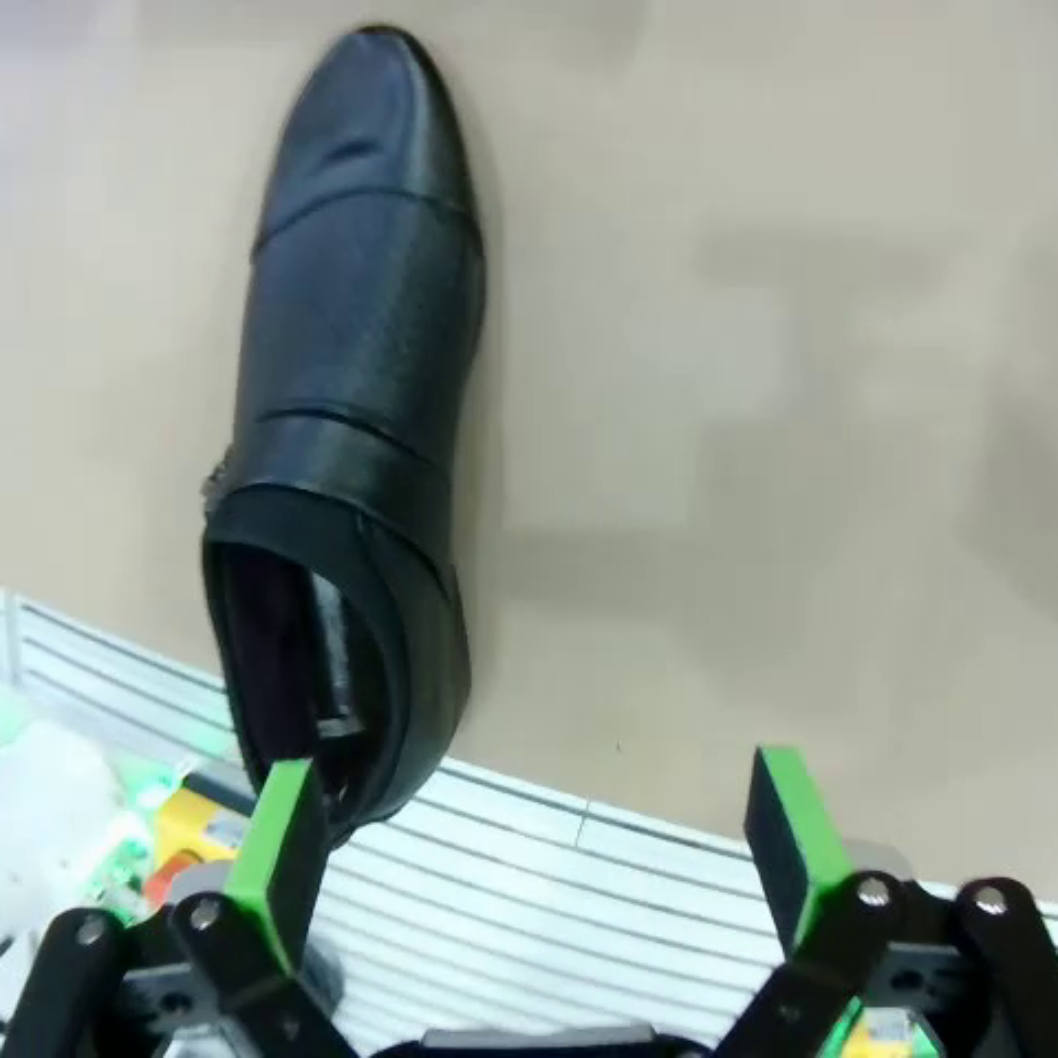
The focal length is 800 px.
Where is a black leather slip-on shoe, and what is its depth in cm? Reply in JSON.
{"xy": [327, 541], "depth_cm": 20.7}
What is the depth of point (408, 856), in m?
0.533
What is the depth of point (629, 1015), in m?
0.535
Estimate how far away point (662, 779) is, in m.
0.313
